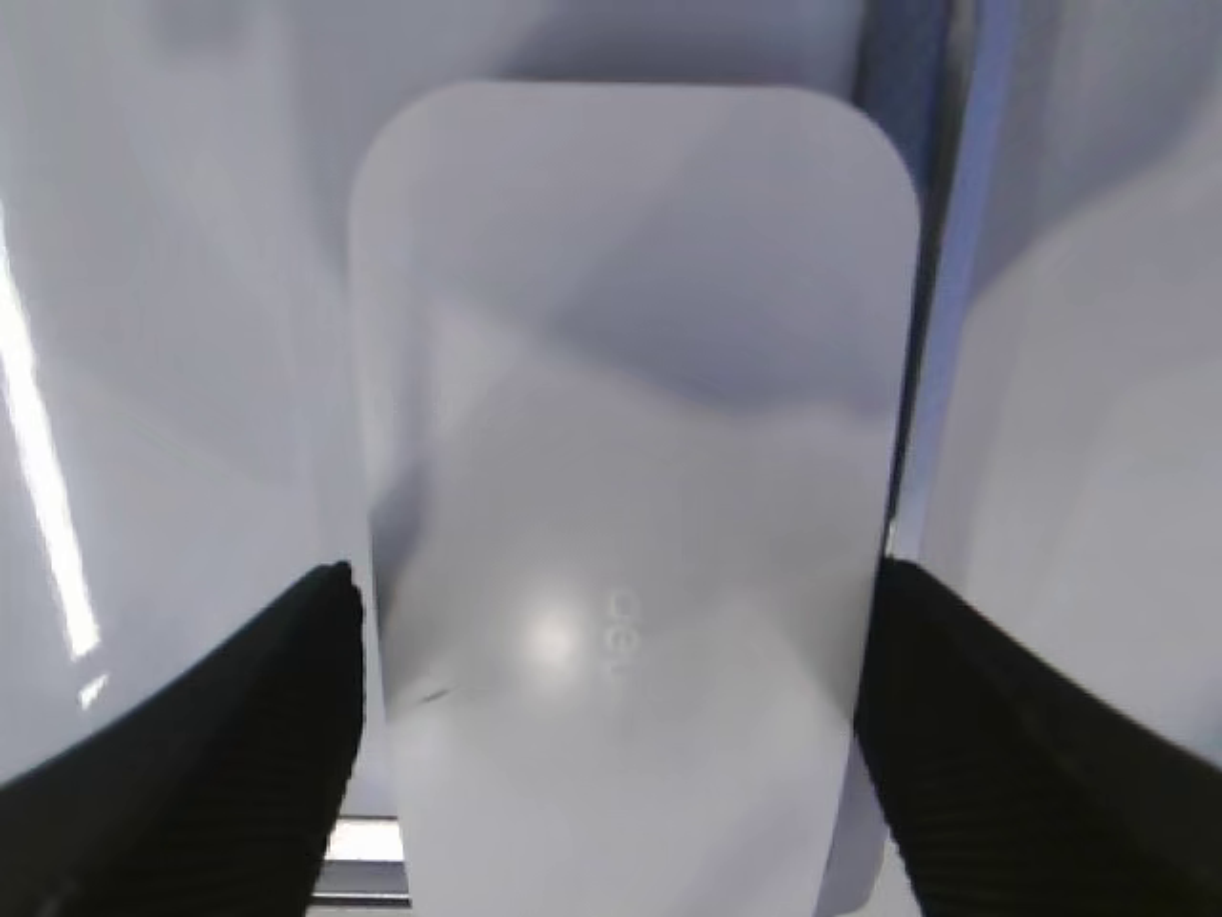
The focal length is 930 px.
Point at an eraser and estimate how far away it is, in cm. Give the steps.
Pixel: (632, 516)
Endpoints: (371, 499), (884, 499)
Size in pixels = 884 - 371 = 513 px
Real size ≈ 6.0 cm
Distance = focal length × real size / size in pixels = 930 × 6.0 / 513 = 10.9 cm
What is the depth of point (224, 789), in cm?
8.0
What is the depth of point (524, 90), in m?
0.098
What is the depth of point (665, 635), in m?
0.116
